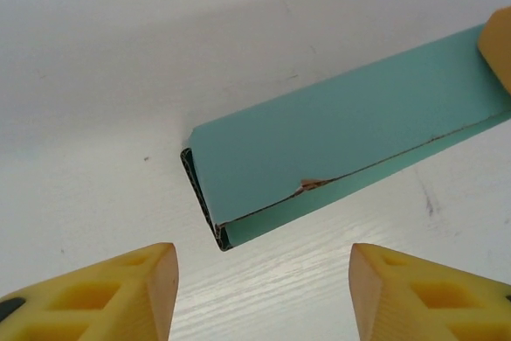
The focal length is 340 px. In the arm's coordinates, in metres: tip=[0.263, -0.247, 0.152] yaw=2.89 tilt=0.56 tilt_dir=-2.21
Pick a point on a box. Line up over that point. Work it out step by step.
Box: at (276, 160)
Spot straight below the gripper: (249, 233)
Gap right in the picture ~ 0.008 m
Gap up in the picture ~ 0.027 m
Picture right, in the arm's axes = (cos(yaw), sin(yaw)) = (cos(2.89), sin(2.89)) = (-0.969, 0.249)
Picture up, in the arm's axes = (-sin(yaw), cos(yaw)) = (-0.249, -0.969)
Move = gap right * picture right + gap up * picture up = 0.008 * (-0.969, 0.249) + 0.027 * (-0.249, -0.969) = (-0.014, -0.024) m
New position = tip + move = (0.263, -0.247) + (-0.014, -0.024) = (0.249, -0.271) m
Distance to move = sqrt((-0.014)**2 + (-0.024)**2) = 0.028 m
Lined up already (within 0.02 m)? 0.028 >= 0.02, so no
